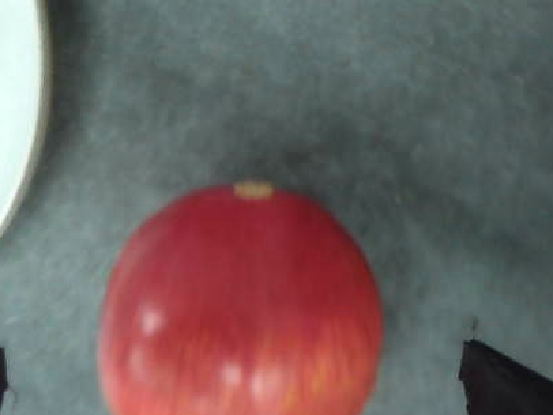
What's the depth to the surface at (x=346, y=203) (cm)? 20.4 centimetres.
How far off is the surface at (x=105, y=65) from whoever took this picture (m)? About 0.226 metres.
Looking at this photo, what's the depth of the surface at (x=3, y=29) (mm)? 232 millimetres, roughly.
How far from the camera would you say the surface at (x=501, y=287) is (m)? 0.193 metres.
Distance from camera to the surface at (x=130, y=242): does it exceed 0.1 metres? Yes.
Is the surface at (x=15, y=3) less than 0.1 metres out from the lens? No.
